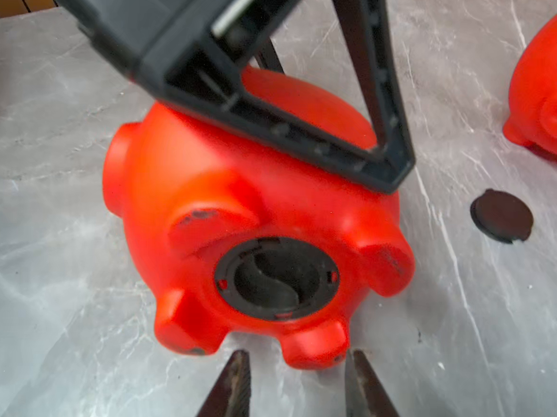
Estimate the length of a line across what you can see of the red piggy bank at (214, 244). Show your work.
Real span ≈ 10.1 cm
Opposite edges: (105, 203), (361, 301)
Span in pixels = √((361 - 105)² + (301 - 203)²) = 274 px
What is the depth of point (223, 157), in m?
0.089
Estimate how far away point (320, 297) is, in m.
0.113
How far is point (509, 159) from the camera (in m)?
0.238
